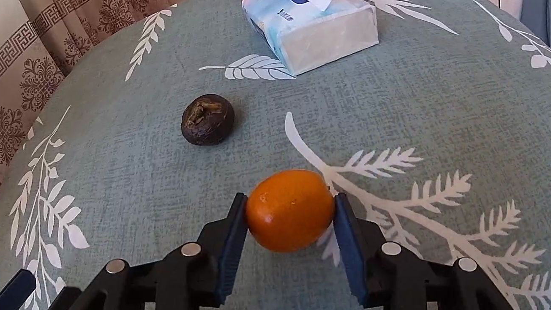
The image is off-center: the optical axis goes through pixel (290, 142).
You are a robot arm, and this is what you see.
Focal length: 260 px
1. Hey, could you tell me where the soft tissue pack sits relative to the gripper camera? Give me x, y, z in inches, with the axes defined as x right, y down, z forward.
0.7, -3.4, 7.4
